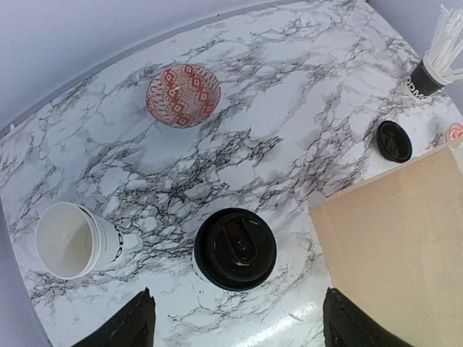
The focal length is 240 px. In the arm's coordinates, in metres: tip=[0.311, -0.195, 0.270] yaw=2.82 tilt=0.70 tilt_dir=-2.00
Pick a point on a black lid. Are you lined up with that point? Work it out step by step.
Black lid: pixel (235, 245)
Spot straight below the gripper: (226, 269)
Error right in the picture ≈ 0.009 m
Error up in the picture ≈ 0.025 m
Picture right, in the arm's axes = (cos(yaw), sin(yaw)) = (cos(2.82), sin(2.82)) = (-0.949, 0.316)
Picture up, in the arm's axes = (-sin(yaw), cos(yaw)) = (-0.316, -0.949)
Move = error right * picture right + error up * picture up = 0.009 * (-0.949, 0.316) + 0.025 * (-0.316, -0.949) = (-0.016, -0.021) m
New position = tip + move = (0.311, -0.195) + (-0.016, -0.021) = (0.295, -0.216) m
Distance to move = sqrt((-0.016)^2 + (-0.021)^2) = 0.026 m
Lined up (within 0.02 m)? 0.026 >= 0.02, so no
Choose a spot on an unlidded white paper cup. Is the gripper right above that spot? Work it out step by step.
Unlidded white paper cup: pixel (61, 228)
Spot straight below the gripper: (226, 269)
Error right in the picture ≈ -0.196 m
Error up in the picture ≈ 0.036 m
Picture right, in the arm's axes = (cos(yaw), sin(yaw)) = (cos(2.82), sin(2.82)) = (-0.949, 0.316)
Picture up, in the arm's axes = (-sin(yaw), cos(yaw)) = (-0.316, -0.949)
Move = error right * picture right + error up * picture up = -0.196 * (-0.949, 0.316) + 0.036 * (-0.316, -0.949) = (0.175, -0.096) m
New position = tip + move = (0.311, -0.195) + (0.175, -0.096) = (0.486, -0.291) m
Distance to move = sqrt(0.175^2 + (-0.096)^2) = 0.200 m
Lined up (within 0.02 m)? 0.200 >= 0.02, so no
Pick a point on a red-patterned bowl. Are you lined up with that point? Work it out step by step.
Red-patterned bowl: pixel (184, 94)
Spot straight below the gripper: (226, 269)
Error right in the picture ≈ -0.069 m
Error up in the picture ≈ 0.275 m
Picture right, in the arm's axes = (cos(yaw), sin(yaw)) = (cos(2.82), sin(2.82)) = (-0.949, 0.316)
Picture up, in the arm's axes = (-sin(yaw), cos(yaw)) = (-0.316, -0.949)
Move = error right * picture right + error up * picture up = -0.069 * (-0.949, 0.316) + 0.275 * (-0.316, -0.949) = (-0.021, -0.283) m
New position = tip + move = (0.311, -0.195) + (-0.021, -0.283) = (0.290, -0.478) m
Distance to move = sqrt((-0.021)^2 + (-0.283)^2) = 0.284 m
Lined up (within 0.02 m)? 0.284 >= 0.02, so no
